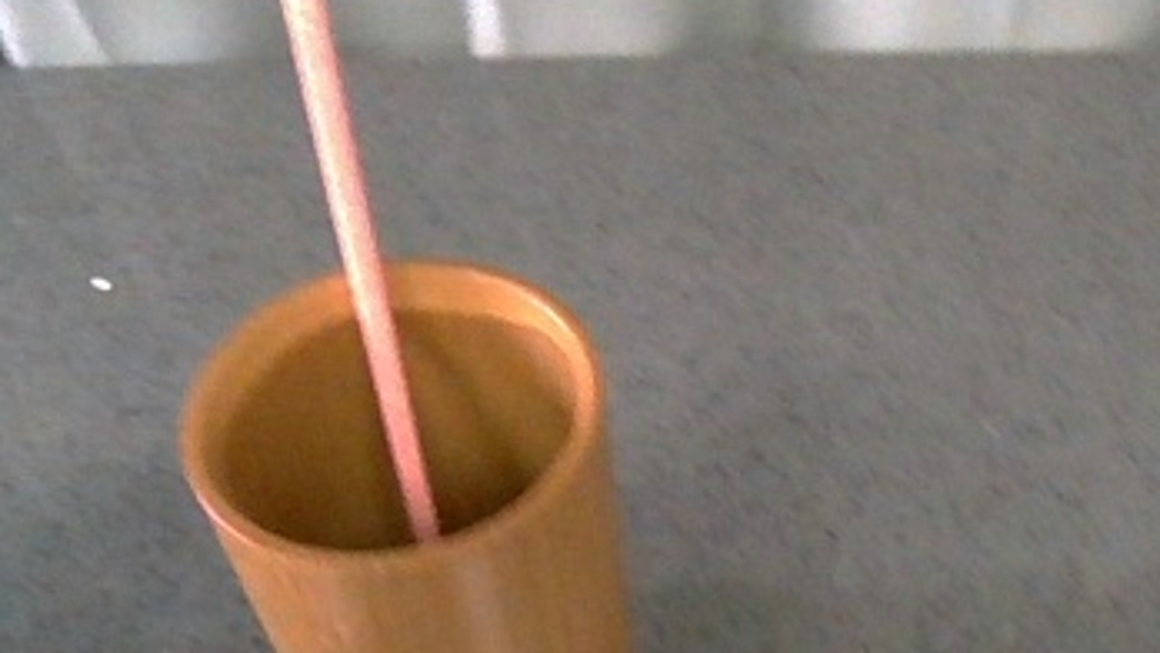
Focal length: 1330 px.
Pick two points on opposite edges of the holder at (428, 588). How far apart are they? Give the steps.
True span ~ 7.4 cm
Opposite edges: (275, 641), (612, 472)
Apparent span = sqrt((612 - 275)**2 + (641 - 472)**2) = 377 px
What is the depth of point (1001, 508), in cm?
39.4
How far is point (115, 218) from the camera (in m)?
0.497
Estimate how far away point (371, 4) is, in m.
0.569
